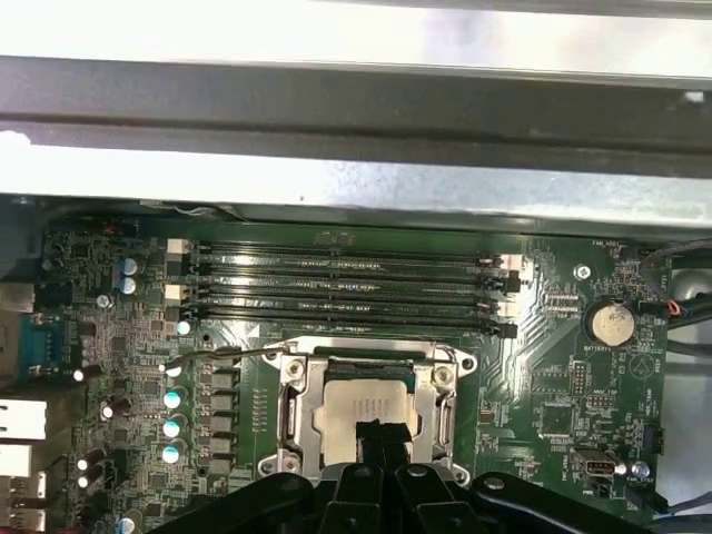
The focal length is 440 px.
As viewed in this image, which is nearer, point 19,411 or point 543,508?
point 543,508

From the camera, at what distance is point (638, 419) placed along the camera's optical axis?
0.711 feet

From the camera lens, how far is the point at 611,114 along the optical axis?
0.198ft

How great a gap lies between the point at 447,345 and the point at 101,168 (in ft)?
0.586

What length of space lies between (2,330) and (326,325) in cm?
14.5

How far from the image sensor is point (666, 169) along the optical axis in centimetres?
6.2

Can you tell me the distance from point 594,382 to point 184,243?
20.8cm

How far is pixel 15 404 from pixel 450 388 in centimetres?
19.4

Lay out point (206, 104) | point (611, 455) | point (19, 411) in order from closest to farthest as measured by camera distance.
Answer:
1. point (206, 104)
2. point (19, 411)
3. point (611, 455)

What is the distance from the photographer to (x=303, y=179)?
62 millimetres

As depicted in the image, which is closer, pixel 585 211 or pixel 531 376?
pixel 585 211

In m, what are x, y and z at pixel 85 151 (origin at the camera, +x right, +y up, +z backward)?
(-0.039, 0.017, -0.062)

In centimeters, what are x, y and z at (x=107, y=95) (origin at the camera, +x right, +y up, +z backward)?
(-3.5, 2.5, -6.1)

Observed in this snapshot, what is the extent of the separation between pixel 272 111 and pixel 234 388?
181 mm

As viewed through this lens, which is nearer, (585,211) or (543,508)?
(585,211)

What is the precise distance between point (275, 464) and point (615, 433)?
0.170m

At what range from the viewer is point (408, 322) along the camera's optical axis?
0.214 metres

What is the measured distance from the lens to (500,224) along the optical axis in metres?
0.208

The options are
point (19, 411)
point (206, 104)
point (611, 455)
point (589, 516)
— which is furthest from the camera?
point (611, 455)

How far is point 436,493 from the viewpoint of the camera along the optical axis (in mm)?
106

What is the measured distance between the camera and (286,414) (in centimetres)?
21.2

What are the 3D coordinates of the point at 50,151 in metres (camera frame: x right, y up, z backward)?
(-0.044, 0.017, -0.063)

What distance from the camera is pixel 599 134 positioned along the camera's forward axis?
6.1cm
